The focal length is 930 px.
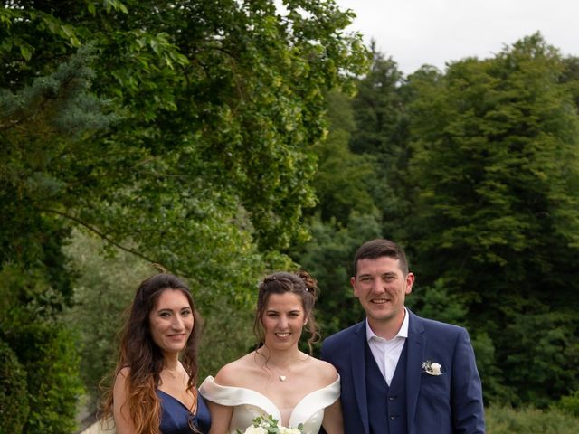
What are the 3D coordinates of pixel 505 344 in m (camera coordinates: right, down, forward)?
(7.22, 4.28, 31.11)

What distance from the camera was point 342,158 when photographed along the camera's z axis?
38.2 m

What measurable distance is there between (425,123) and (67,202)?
2302 cm

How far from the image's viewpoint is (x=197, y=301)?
14180mm

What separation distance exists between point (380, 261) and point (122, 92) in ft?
23.3

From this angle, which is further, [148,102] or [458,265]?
[458,265]

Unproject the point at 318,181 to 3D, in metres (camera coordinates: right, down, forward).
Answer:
(1.19, -1.45, 37.66)

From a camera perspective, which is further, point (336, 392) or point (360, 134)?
point (360, 134)

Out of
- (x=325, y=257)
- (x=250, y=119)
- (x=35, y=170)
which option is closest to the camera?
(x=35, y=170)

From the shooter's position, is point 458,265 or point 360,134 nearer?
point 458,265

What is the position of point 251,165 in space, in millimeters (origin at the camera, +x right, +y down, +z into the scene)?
(-550, -744, 13305)

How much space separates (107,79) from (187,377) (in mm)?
5978

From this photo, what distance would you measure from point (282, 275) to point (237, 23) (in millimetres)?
8475

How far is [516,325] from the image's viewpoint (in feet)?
100

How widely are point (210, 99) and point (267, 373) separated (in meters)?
8.91

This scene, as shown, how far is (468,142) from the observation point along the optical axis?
31781 mm

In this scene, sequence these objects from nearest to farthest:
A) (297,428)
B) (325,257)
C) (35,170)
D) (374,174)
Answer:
(297,428) < (35,170) < (325,257) < (374,174)

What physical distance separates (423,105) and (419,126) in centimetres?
138

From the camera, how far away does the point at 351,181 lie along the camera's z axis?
37406mm

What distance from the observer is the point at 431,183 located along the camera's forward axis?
3347 cm

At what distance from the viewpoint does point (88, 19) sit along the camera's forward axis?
458 inches

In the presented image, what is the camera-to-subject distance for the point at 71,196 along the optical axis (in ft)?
45.0

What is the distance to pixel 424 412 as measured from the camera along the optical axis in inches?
189
